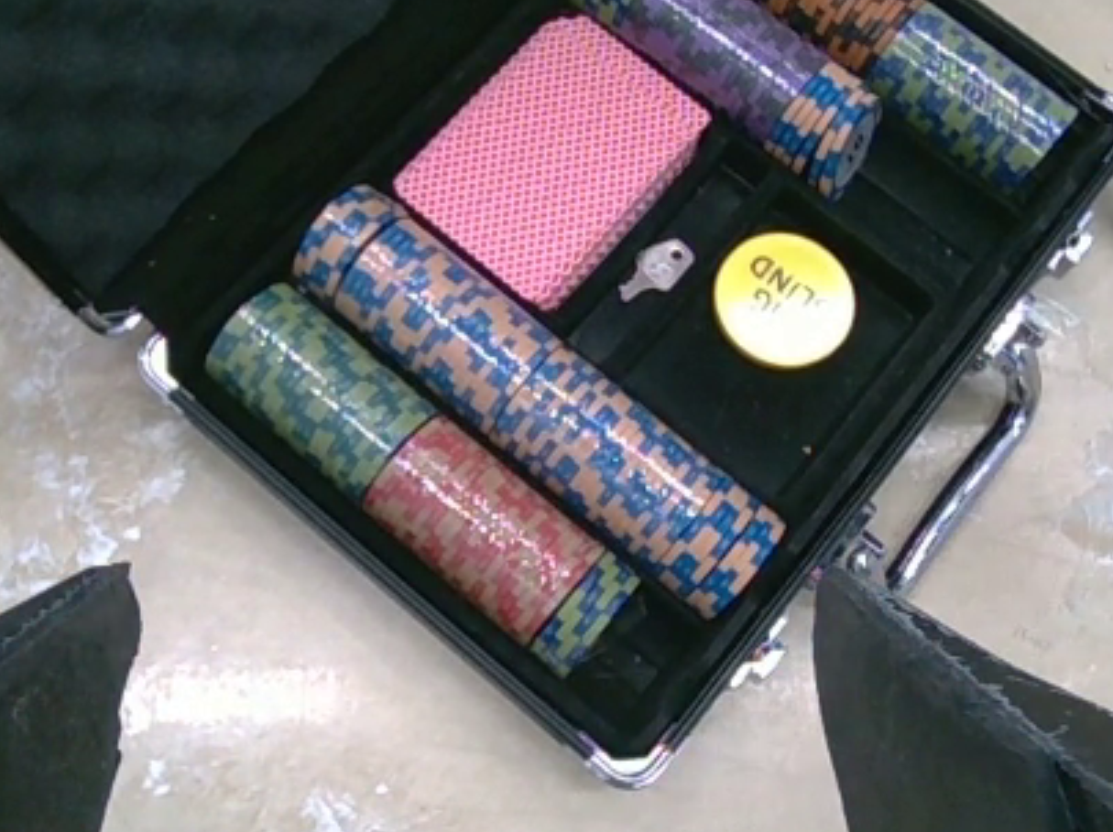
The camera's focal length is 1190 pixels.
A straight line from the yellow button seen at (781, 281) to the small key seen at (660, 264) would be 1.7 inches long.
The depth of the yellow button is 16.4 inches.
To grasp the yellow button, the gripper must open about 1.9 inches.
